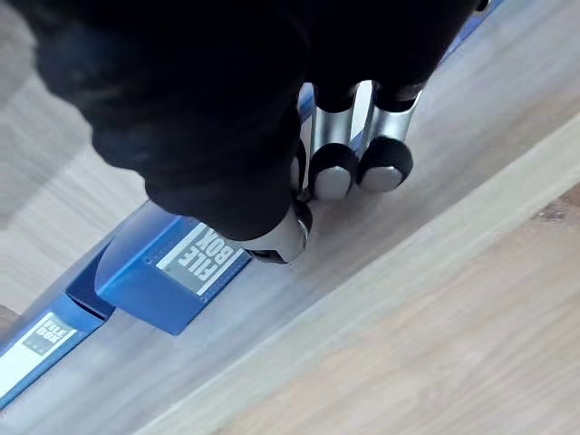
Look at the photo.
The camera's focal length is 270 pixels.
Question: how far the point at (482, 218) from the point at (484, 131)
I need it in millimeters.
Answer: 42 mm

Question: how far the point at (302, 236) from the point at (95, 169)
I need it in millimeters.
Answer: 384 mm

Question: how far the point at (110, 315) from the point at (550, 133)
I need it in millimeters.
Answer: 276 mm

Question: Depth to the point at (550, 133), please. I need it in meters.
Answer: 0.090 m

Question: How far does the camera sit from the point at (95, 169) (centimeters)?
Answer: 37.6 cm

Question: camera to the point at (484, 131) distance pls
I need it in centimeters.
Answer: 11.0 cm

